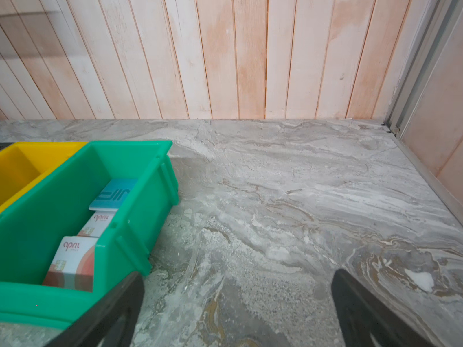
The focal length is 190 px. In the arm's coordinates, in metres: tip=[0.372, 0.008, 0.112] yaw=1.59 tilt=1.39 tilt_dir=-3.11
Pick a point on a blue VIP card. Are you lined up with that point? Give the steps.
Blue VIP card: at (113, 195)
Going straight down, the gripper lands at: (245, 345)
Offset right in the image ≈ -0.170 m
Offset up in the image ≈ 0.147 m
Image right, in the arm's axes = (cos(yaw), sin(yaw)) = (cos(1.59), sin(1.59)) = (-0.019, 1.000)
Image up, in the arm's axes = (-sin(yaw), cos(yaw)) = (-1.000, -0.019)
Move = offset right × image right + offset up × image up = -0.170 × (-0.019, 1.000) + 0.147 × (-1.000, -0.019) = (-0.144, -0.173) m
New position = tip + move = (0.372, 0.008) + (-0.144, -0.173) = (0.228, -0.165) m
Distance to move = √((-0.144)² + (-0.173)²) = 0.225 m
Lined up (within 0.02 m)? 0.225 ≥ 0.02, so no
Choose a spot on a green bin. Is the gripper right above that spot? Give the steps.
Green bin: at (16, 242)
Going straight down, the gripper lands at: (245, 345)
Offset right in the image ≈ -0.203 m
Offset up in the image ≈ 0.061 m
Image right, in the arm's axes = (cos(yaw), sin(yaw)) = (cos(1.59), sin(1.59)) = (-0.019, 1.000)
Image up, in the arm's axes = (-sin(yaw), cos(yaw)) = (-1.000, -0.019)
Move = offset right × image right + offset up × image up = -0.203 × (-0.019, 1.000) + 0.061 × (-1.000, -0.019) = (-0.057, -0.204) m
New position = tip + move = (0.372, 0.008) + (-0.057, -0.204) = (0.315, -0.196) m
Distance to move = √((-0.057)² + (-0.204)²) = 0.212 m
Lined up (within 0.02 m)? 0.212 ≥ 0.02, so no
